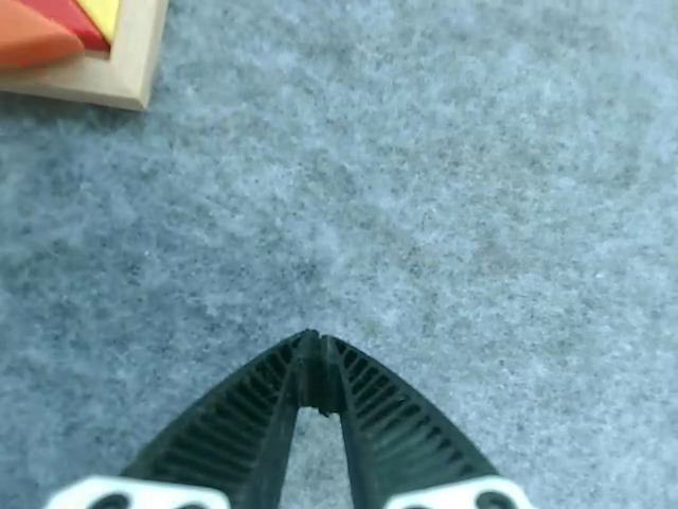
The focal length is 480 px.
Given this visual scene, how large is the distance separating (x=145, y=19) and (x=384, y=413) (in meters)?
0.12

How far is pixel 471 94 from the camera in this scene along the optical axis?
14.5cm

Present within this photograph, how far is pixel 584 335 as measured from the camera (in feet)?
0.46

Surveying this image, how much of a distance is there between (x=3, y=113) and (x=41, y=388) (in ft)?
0.25

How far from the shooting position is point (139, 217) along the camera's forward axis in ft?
0.43

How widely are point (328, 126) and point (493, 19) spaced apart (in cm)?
6.2

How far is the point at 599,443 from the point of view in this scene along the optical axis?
0.451 ft

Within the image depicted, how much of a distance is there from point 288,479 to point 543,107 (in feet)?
0.43

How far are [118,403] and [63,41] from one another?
9.4cm

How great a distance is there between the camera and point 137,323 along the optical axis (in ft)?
0.42

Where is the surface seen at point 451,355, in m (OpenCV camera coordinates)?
(0.029, 0.029, 0.137)

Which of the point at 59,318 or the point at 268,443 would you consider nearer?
the point at 268,443

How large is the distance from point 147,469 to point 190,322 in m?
0.06

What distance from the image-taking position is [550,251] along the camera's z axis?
0.14 metres

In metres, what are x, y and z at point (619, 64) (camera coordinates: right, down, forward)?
(0.085, -0.060, 0.151)

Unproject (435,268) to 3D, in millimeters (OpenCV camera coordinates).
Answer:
(25, 4, 139)

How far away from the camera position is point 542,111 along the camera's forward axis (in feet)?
0.48

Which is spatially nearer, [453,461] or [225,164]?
[453,461]

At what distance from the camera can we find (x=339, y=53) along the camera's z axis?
0.470ft

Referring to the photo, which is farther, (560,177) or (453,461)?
(560,177)

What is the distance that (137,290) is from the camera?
0.13m
